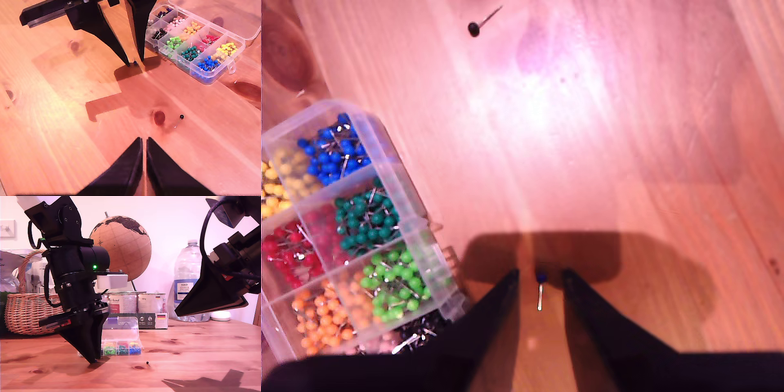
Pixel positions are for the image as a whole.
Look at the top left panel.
### Is the worktop at (44, 114) less than 120 millimeters away from where the picture was taken?
No.

### In this picture, how far from the camera is the dark pin at (181, 117)? (in millimetres) Just the number.
238

### Out of pixel (249, 154) and pixel (142, 40), which is closer in?
pixel (249, 154)

### How far is pixel (195, 33) from where the picture was taken? (in millimetres) Just the number.
290

### Compare the depth of pixel (243, 16) and pixel (61, 126). Which is farther?
pixel (243, 16)

### How far off is pixel (173, 52) from whoever took this picture? (in millimetres) Just the number.
267

### Is pixel (61, 11) less than 140 millimeters from the camera?
No.

### In three-dimensional space, how far apart are pixel (243, 16) and the dark pin at (181, 117)? (in millimetres) Just the number.
165

